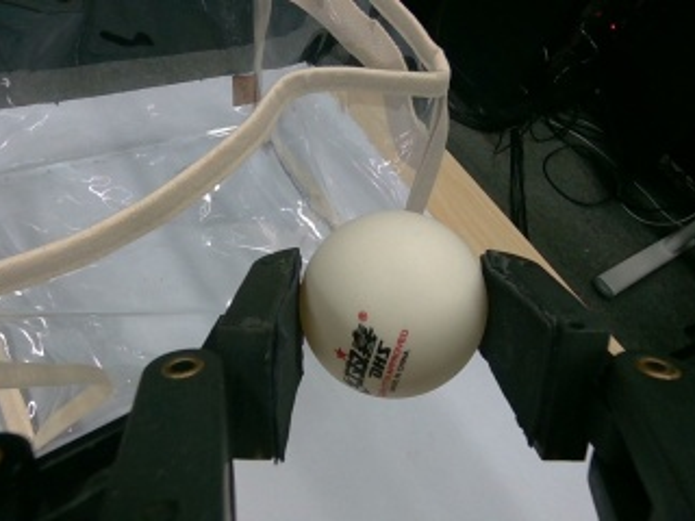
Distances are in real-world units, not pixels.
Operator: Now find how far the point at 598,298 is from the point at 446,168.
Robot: 102.6 cm
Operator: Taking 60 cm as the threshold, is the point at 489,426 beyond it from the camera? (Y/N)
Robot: N
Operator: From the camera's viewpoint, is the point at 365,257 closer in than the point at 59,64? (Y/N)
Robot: Y
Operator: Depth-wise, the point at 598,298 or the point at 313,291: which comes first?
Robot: The point at 313,291
